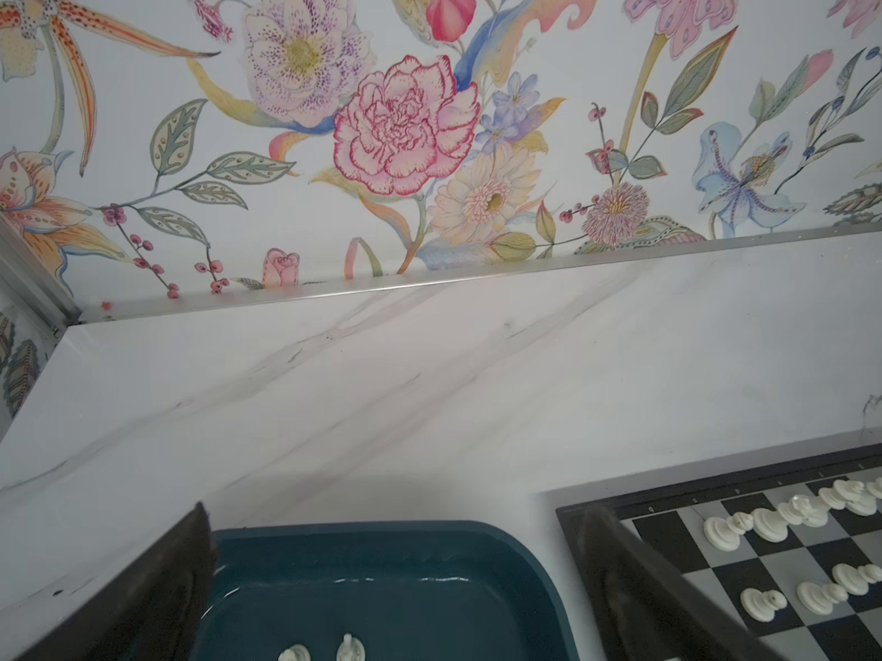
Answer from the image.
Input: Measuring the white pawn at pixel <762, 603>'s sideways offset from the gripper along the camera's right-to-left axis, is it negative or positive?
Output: Negative.
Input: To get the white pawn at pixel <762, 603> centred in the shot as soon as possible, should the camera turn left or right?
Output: Right.
